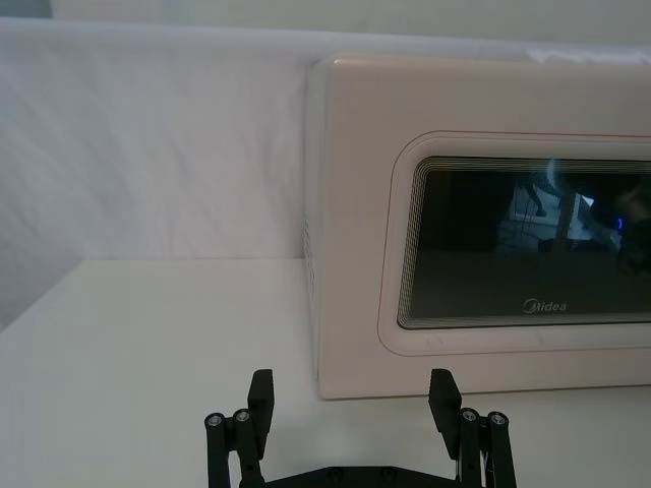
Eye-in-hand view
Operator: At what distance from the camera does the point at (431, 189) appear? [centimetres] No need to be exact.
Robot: 25 centimetres
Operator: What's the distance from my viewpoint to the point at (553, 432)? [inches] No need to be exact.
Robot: 11 inches
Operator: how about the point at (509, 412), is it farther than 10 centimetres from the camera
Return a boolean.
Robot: true
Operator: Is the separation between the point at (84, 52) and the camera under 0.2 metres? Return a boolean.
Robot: false
